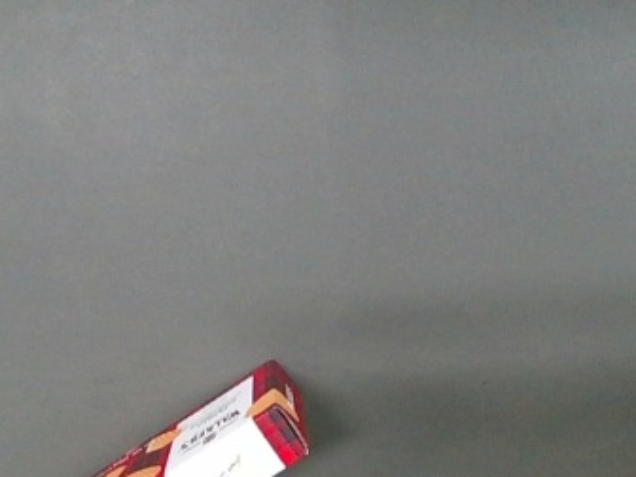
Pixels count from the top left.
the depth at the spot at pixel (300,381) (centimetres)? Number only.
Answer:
56.9
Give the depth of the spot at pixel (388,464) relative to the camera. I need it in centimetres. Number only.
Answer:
58.5
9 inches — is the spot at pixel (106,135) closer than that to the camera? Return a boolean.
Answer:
False
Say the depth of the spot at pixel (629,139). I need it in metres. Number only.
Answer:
0.566
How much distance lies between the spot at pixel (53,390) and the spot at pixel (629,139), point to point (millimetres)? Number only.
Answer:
474
